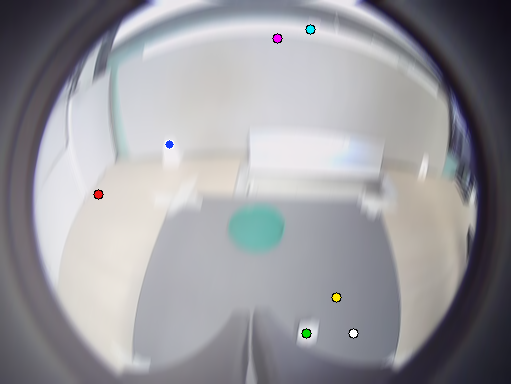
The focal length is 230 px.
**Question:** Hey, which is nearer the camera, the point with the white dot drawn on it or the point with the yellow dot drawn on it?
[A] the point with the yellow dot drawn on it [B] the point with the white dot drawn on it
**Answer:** B

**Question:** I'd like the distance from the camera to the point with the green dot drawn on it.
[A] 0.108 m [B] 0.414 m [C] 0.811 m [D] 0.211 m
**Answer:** D

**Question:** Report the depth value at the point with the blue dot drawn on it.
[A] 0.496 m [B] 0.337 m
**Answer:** A

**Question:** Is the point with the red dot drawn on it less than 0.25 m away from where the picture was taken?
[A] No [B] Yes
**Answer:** A

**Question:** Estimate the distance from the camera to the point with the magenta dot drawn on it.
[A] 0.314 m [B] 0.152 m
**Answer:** A

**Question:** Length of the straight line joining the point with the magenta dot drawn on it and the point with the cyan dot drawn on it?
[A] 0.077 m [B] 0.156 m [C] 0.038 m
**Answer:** A

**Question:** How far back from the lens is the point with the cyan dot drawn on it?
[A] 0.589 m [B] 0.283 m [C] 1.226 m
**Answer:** B

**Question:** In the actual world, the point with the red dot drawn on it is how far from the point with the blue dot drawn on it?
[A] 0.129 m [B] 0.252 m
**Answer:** B

